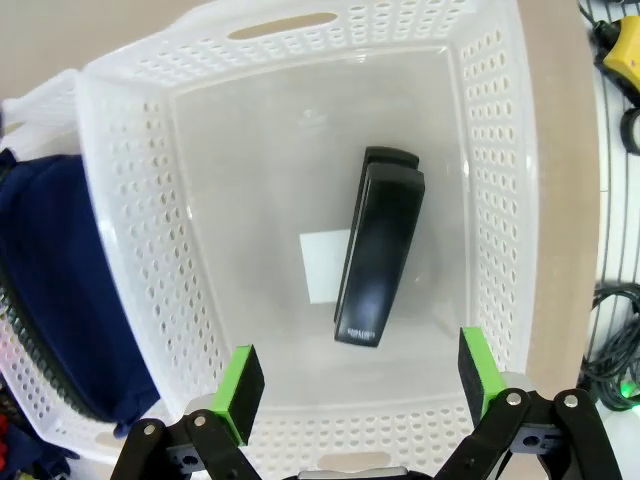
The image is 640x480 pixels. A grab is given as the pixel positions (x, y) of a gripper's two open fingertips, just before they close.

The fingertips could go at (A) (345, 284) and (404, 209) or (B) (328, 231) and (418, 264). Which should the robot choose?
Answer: B

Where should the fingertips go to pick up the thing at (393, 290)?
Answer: [[331, 244], [415, 260]]

